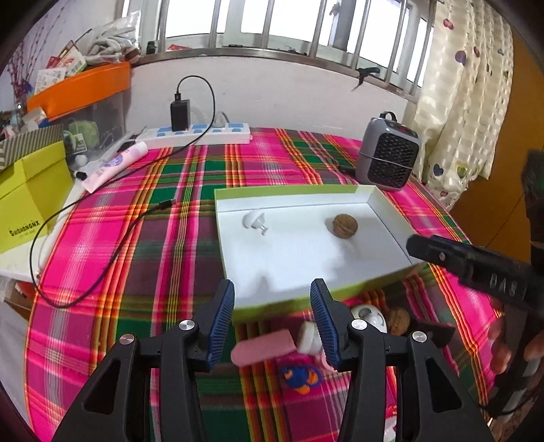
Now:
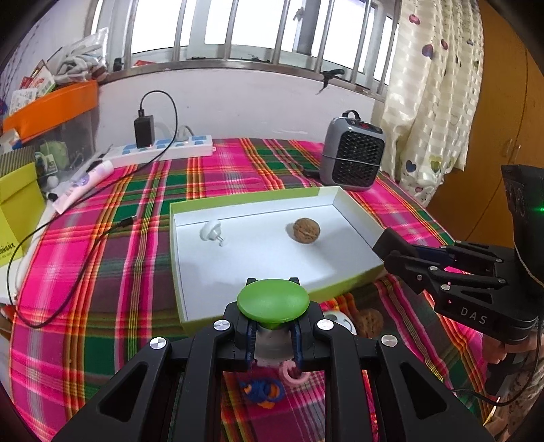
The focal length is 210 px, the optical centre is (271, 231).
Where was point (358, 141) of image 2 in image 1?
[395, 143]
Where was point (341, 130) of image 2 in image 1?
[380, 131]
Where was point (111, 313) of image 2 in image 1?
[148, 296]
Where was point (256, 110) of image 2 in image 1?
[291, 101]
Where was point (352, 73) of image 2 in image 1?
[387, 73]
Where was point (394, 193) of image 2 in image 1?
[423, 197]
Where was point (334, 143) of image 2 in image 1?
[371, 143]
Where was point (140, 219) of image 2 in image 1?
[179, 203]
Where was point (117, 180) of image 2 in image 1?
[152, 162]
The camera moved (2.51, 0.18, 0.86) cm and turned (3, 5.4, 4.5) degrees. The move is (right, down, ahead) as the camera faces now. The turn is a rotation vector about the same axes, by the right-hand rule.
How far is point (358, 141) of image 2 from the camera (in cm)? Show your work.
Match in image 1: (395, 143)
Lens distortion: too large to triangulate
Estimated depth ≈ 30.1 cm
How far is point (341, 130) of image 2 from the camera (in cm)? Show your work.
Match in image 1: (380, 131)
Lens distortion: too large to triangulate
Estimated depth ≈ 29.4 cm
